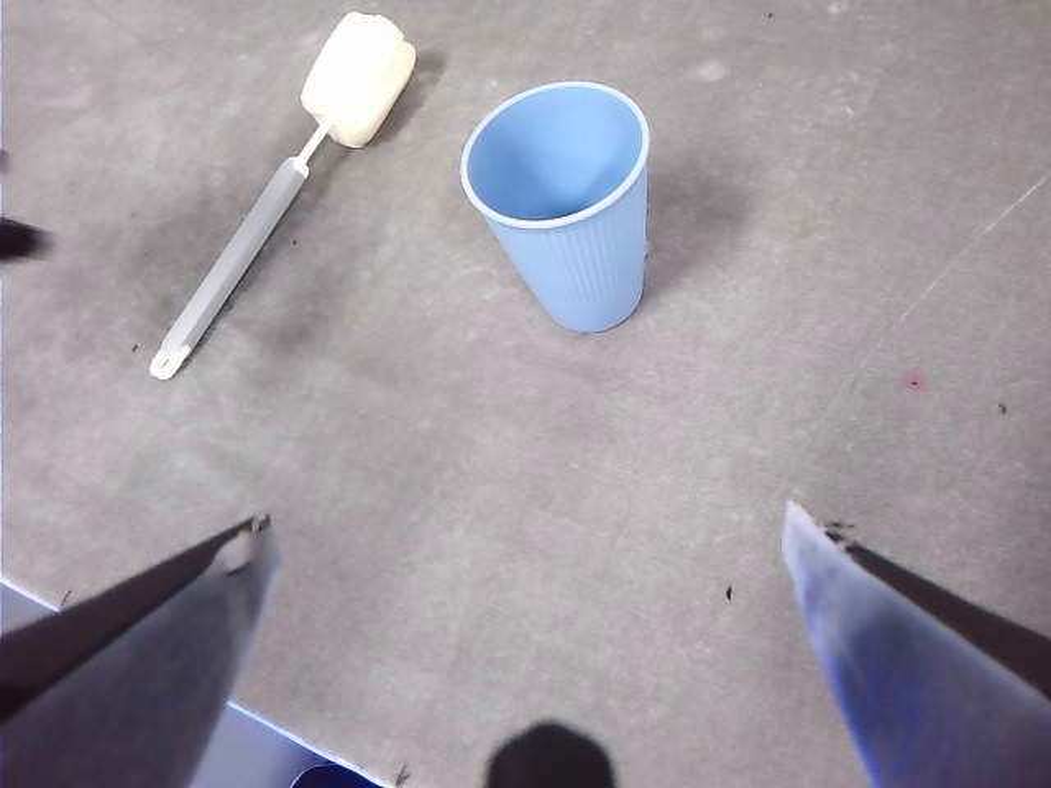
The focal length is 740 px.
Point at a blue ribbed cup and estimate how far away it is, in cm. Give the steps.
Position in the image: (552, 164)
Edges: (555, 84), (555, 319)
Span in the image = 319 - 84 = 235 px
True span: about 11.3 cm
Depth = focal length * true span / span in the image = 740 * 11.3 / 235 = 35.6 cm
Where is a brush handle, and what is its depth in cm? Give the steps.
Position in the image: (188, 329)
Edges: (157, 376), (300, 161)
Span in the image = sqrt((300 - 157)^2 + (376 - 161)^2) = 258 px
True span: about 16.0 cm
Depth = focal length * true span / span in the image = 740 * 16.0 / 258 = 45.9 cm
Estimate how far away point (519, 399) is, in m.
0.391
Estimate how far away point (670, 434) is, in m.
0.363
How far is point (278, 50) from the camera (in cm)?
57.5
